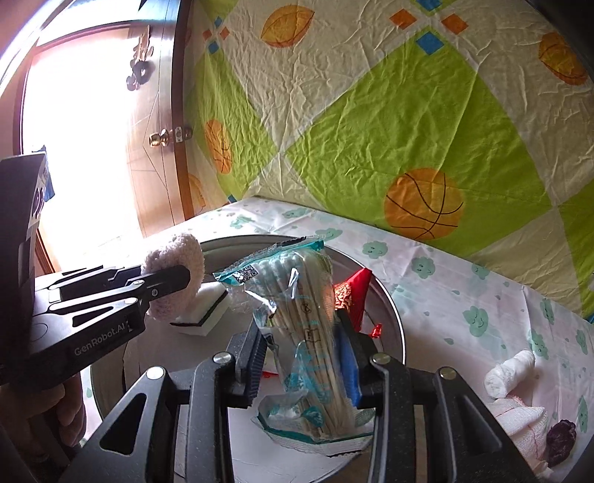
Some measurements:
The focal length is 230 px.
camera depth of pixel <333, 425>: 81mm
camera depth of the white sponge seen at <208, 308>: 192mm
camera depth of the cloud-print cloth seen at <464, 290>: 283mm
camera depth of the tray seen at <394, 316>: 164mm
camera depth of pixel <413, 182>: 338mm
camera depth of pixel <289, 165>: 477mm
